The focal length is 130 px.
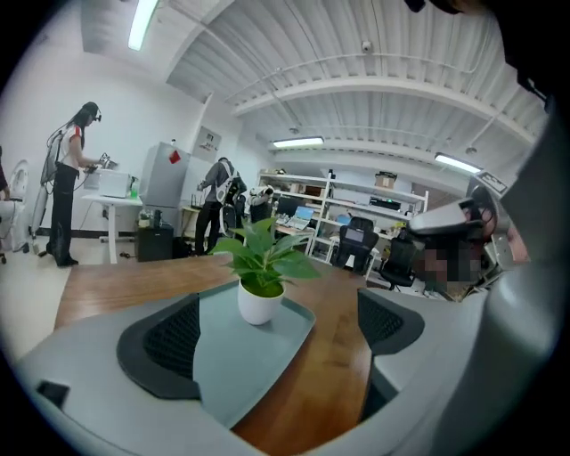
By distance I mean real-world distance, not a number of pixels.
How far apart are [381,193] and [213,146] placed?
350.2 cm

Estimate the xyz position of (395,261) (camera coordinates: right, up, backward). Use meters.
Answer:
(1.919, -0.637, -1.867)

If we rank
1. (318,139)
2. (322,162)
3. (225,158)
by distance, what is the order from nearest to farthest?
(225,158)
(318,139)
(322,162)

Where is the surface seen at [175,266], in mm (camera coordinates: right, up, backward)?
(-347, -137, -355)

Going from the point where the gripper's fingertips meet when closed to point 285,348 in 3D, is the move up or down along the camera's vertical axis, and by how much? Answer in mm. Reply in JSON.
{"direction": "down", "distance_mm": 177}

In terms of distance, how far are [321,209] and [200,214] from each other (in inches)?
88.61

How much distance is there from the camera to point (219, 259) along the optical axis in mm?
502

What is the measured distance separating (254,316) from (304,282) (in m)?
0.30

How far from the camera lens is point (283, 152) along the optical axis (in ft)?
13.09

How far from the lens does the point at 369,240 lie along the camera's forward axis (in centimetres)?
156.3

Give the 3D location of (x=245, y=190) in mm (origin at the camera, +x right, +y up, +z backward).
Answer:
(-611, 546, -2064)

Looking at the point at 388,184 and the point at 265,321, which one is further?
the point at 388,184

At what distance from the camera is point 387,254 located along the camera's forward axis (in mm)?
2299

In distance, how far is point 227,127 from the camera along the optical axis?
2271 millimetres

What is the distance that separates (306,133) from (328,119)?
0.75 meters

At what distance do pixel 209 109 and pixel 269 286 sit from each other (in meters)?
3.05

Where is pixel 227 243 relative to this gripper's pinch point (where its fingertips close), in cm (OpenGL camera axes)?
(-12.3, 1.4, -15.2)

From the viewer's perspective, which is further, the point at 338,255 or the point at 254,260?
the point at 338,255

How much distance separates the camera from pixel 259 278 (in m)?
0.24

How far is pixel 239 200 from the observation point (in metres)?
2.66

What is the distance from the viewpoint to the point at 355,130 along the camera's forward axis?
2223 millimetres

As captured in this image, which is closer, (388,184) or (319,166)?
(388,184)

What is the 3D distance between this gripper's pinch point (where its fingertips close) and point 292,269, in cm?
9.0

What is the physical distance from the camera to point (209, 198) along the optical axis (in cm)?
167.3

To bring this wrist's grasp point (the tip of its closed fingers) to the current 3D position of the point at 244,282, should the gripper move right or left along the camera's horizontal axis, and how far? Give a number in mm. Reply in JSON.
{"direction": "left", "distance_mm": 84}

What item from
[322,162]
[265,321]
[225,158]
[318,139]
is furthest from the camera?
[322,162]

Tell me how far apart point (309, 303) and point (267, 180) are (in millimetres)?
3847
